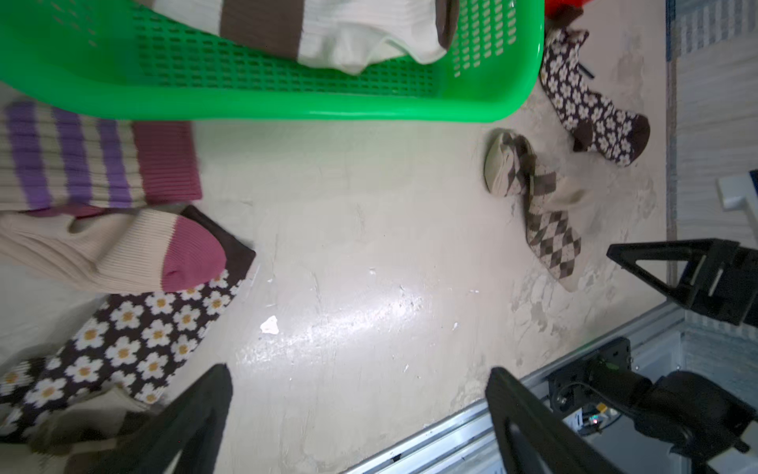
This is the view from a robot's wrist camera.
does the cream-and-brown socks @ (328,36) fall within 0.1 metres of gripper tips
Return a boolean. False
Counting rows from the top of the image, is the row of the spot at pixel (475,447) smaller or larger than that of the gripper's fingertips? Larger
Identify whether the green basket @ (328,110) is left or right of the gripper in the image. Left
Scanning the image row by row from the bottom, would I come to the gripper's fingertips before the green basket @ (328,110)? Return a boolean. True
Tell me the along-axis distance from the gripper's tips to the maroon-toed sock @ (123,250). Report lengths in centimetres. Approx. 10.1 centimetres
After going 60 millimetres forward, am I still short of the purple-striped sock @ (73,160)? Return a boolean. True
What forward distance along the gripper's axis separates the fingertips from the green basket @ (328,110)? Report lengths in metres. Approx. 0.115 metres
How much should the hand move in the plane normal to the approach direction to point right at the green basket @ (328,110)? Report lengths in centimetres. Left by 2.3 centimetres, up by 7.6 centimetres
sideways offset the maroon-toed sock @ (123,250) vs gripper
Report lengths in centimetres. Left by 17.4 centimetres
